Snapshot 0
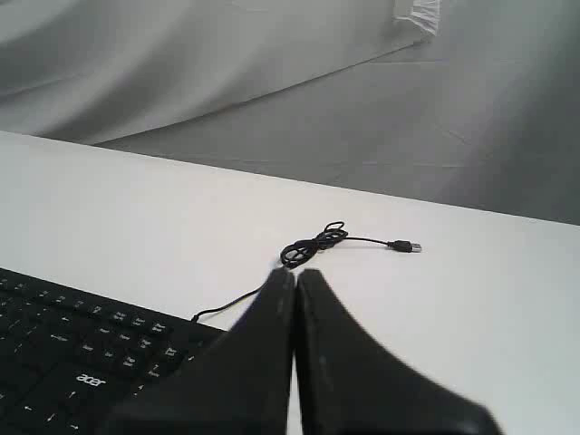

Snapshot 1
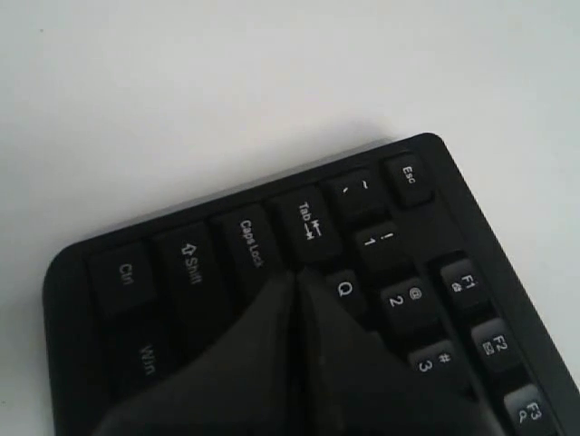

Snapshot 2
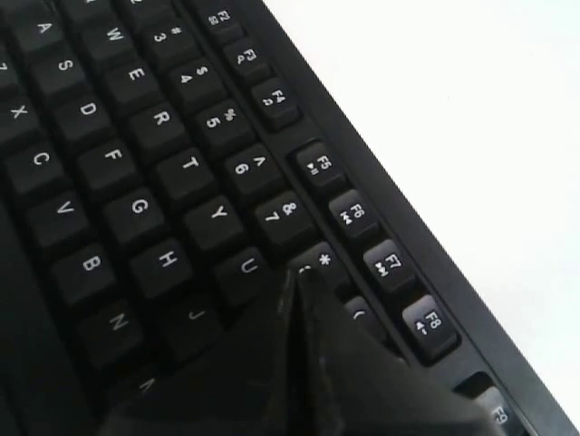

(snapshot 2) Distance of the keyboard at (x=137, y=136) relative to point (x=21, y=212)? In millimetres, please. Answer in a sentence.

The distance separating point (x=21, y=212) and the keyboard at (x=137, y=136) is roughly 40 millimetres.

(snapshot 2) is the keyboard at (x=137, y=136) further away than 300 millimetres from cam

Nope

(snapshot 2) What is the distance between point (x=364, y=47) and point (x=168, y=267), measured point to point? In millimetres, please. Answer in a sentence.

Point (x=168, y=267) lies at a distance from point (x=364, y=47) of about 120 millimetres.

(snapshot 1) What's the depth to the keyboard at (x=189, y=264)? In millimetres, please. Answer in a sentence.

The camera sees the keyboard at (x=189, y=264) at a depth of 134 millimetres.

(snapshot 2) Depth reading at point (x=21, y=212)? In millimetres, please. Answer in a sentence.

In camera coordinates, point (x=21, y=212) has a depth of 132 millimetres.

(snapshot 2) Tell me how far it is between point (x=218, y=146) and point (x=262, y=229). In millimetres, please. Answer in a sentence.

Point (x=218, y=146) and point (x=262, y=229) are 31 millimetres apart.

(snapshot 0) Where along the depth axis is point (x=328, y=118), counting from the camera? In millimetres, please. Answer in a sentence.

The distance between the camera and point (x=328, y=118) comes out to 1133 millimetres.

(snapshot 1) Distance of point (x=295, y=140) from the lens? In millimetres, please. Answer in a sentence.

Relative to the camera, point (x=295, y=140) sits at a depth of 172 millimetres.

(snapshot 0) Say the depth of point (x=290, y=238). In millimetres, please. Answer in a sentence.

Along the camera's viewing axis, point (x=290, y=238) is 569 millimetres out.

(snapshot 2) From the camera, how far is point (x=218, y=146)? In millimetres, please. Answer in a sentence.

Along the camera's viewing axis, point (x=218, y=146) is 142 millimetres out.

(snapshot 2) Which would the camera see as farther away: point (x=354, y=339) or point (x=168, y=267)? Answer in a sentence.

Out of point (x=354, y=339) and point (x=168, y=267), the one further from the camera is point (x=168, y=267).

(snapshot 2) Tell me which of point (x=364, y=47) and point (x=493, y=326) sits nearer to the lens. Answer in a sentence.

When point (x=364, y=47) and point (x=493, y=326) are compared by distance to the camera, the closer is point (x=493, y=326).

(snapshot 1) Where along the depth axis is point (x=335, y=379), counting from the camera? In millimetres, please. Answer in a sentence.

The photo places point (x=335, y=379) at a depth of 65 millimetres.

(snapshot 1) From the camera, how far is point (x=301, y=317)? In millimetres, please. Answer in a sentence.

From the look of it, point (x=301, y=317) is 93 millimetres from the camera.

